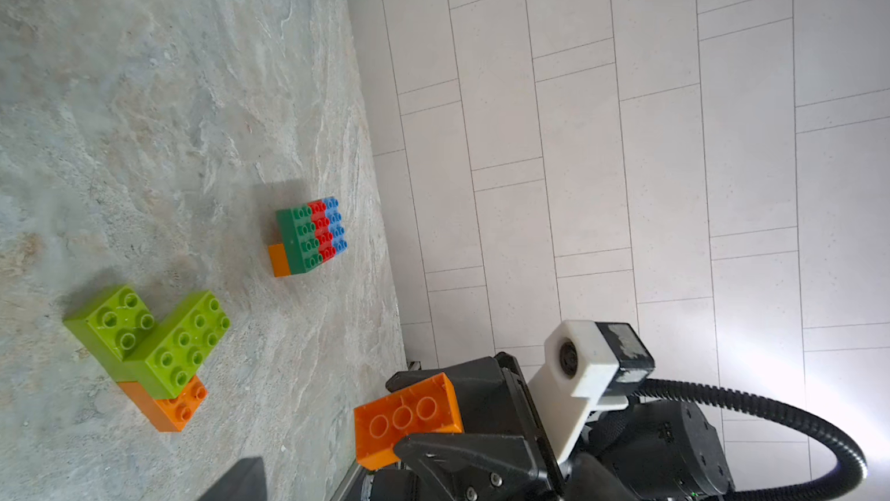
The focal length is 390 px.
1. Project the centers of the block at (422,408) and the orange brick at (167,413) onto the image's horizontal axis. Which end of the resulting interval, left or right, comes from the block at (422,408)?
right
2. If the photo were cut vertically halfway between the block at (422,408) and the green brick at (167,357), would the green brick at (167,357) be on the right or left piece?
left
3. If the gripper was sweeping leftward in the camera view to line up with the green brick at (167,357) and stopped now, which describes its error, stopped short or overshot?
stopped short
